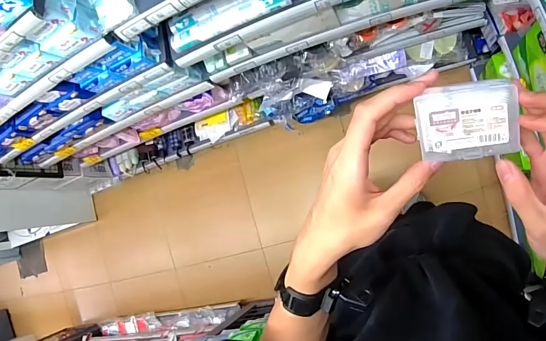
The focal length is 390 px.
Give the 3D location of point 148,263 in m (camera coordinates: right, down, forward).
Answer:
(-0.660, 0.483, 1.919)

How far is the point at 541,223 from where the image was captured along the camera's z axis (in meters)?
0.243

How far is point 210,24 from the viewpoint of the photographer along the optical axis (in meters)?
0.845

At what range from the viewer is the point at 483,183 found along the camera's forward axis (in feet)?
4.705

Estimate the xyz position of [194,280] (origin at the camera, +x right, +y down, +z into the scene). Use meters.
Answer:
(-0.395, 0.546, 1.851)

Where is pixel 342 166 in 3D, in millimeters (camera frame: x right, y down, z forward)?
(52, -3, 284)

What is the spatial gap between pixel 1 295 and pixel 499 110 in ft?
10.949

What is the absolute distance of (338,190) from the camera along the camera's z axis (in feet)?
0.952

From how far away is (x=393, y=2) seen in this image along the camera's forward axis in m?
0.915

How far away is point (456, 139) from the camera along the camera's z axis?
0.261 metres

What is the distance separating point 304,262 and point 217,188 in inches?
59.23

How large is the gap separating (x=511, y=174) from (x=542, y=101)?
6.1 centimetres

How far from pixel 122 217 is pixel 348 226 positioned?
6.019 ft

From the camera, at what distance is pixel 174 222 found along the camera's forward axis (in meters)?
1.845

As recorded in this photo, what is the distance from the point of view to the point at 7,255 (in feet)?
7.211

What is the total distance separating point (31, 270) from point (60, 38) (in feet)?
7.233

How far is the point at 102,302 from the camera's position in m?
1.993

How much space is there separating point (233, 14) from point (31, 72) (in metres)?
0.489
